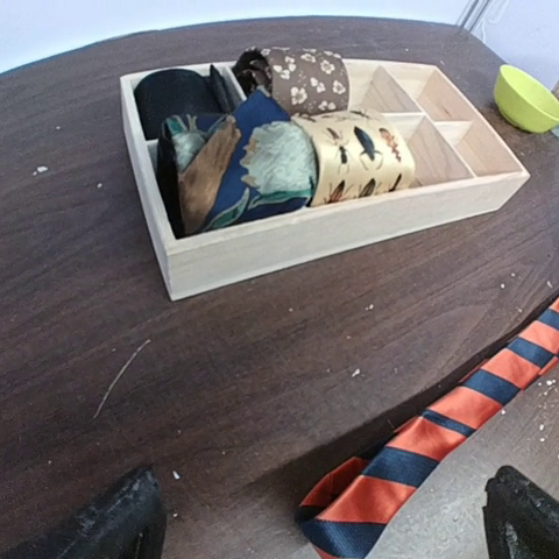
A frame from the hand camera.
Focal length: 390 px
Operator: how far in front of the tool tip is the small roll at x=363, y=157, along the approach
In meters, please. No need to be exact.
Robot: 0.16 meters
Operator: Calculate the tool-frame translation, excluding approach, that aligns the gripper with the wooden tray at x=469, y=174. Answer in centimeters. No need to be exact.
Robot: right 11 centimeters, up 5 centimeters
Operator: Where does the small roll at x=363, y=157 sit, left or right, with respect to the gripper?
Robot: right
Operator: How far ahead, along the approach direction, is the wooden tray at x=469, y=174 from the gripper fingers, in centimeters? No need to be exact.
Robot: 23 centimeters
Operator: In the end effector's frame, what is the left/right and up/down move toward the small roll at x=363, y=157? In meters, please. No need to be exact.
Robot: right 0.02 meters, up 0.07 meters
